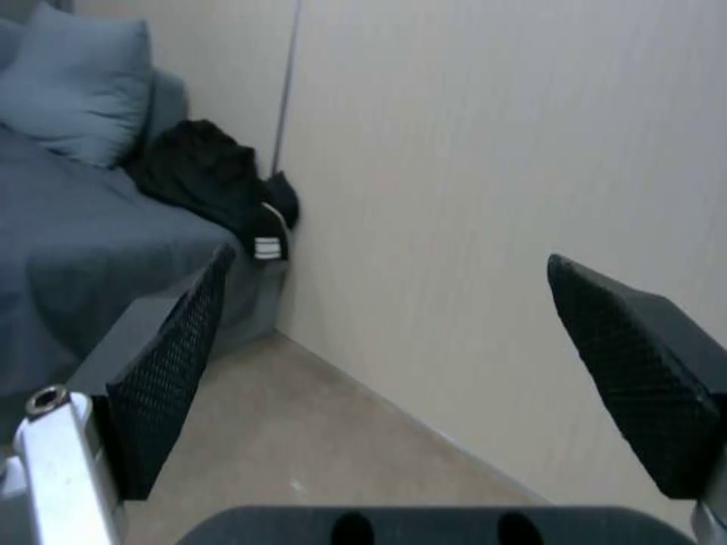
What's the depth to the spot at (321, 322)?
118.8 cm

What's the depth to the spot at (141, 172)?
110.1 cm

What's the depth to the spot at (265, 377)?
103.2 cm

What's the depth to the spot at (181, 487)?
67.4 cm

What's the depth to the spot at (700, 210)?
76.7 cm

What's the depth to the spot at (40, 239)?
60.4 cm

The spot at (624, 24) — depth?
80.2 cm

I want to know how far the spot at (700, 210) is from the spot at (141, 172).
141.6 cm

